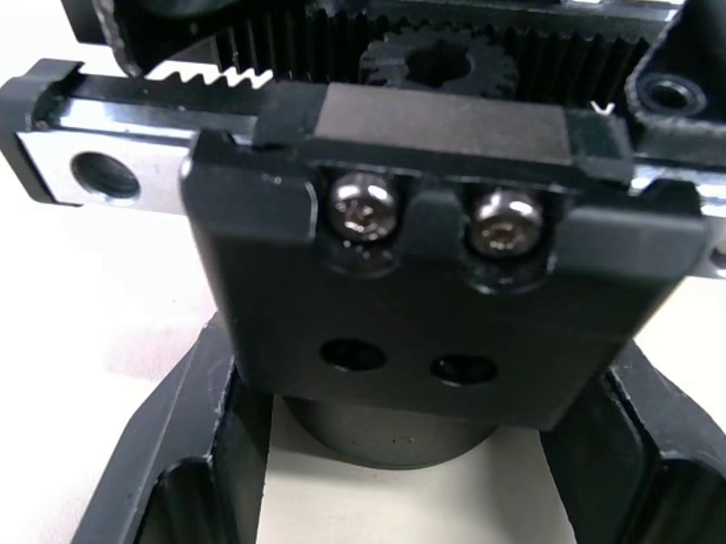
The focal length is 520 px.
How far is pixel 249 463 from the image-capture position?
70mm

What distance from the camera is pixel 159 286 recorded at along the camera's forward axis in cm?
11.1

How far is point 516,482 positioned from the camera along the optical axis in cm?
8.9

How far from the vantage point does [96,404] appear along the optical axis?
0.095 m

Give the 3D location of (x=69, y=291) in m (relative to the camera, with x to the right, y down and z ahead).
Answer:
(-0.062, 0.004, 0.109)

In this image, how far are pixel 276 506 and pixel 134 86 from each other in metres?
0.066

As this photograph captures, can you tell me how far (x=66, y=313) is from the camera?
0.348 feet

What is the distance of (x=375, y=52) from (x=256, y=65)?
20 mm

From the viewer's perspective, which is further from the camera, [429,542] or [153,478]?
[429,542]

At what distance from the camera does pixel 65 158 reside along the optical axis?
5.5cm

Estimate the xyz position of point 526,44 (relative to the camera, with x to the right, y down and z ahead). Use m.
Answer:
(0.019, -0.026, 0.061)

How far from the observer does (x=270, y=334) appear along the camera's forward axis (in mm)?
53

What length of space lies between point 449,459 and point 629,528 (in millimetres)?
32

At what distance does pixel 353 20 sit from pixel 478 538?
78 mm

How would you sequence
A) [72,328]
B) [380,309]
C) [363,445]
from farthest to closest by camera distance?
[72,328]
[363,445]
[380,309]

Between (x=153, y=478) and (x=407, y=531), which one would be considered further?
(x=407, y=531)

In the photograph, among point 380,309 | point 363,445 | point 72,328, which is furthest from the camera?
point 72,328

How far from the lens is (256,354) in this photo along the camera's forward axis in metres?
0.054

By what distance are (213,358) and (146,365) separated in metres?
0.038

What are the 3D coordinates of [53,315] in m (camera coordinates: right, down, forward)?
(-0.063, 0.009, 0.106)

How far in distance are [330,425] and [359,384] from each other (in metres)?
0.025

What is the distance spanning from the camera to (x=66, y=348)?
101 millimetres

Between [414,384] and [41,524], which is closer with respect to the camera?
[414,384]
